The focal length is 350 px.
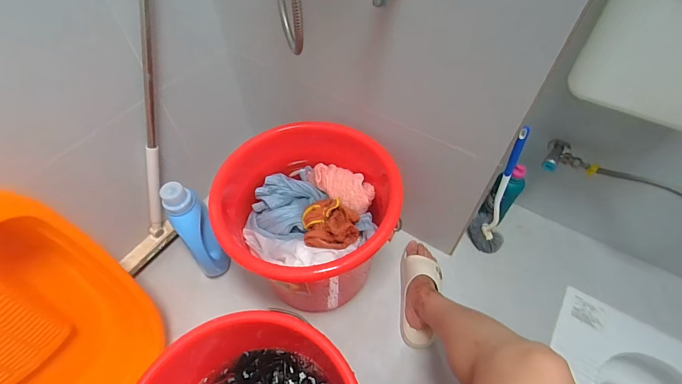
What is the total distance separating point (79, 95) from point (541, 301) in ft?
3.68

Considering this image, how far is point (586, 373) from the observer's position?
75.2 centimetres

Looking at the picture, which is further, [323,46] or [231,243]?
[323,46]

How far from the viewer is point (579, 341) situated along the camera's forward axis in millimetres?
810

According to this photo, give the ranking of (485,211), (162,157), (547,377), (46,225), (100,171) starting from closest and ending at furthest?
1. (547,377)
2. (46,225)
3. (100,171)
4. (162,157)
5. (485,211)

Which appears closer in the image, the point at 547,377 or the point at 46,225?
the point at 547,377

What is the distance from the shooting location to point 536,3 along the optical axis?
842mm

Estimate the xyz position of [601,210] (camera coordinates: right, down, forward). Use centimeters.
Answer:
(64.1, 4.6, 85.1)

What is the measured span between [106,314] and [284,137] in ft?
1.75

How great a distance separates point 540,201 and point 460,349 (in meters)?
0.64

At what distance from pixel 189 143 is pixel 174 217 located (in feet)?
0.67

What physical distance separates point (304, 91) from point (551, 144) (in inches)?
23.84

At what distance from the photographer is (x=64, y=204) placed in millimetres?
708

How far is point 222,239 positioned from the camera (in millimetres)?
586

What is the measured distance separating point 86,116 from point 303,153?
0.42 meters

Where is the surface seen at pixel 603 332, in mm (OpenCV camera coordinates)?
(609, 326, 802)

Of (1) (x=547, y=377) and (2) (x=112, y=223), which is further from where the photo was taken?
(2) (x=112, y=223)

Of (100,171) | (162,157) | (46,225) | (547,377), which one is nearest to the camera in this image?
(547,377)

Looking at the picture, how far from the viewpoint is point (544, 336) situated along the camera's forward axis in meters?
0.85

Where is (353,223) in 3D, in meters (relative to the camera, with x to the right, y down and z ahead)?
(0.026, 0.063, 0.693)

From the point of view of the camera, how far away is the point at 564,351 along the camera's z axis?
31.87 inches

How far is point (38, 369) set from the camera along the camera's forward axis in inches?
25.97

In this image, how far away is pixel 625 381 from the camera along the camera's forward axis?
31.65 inches
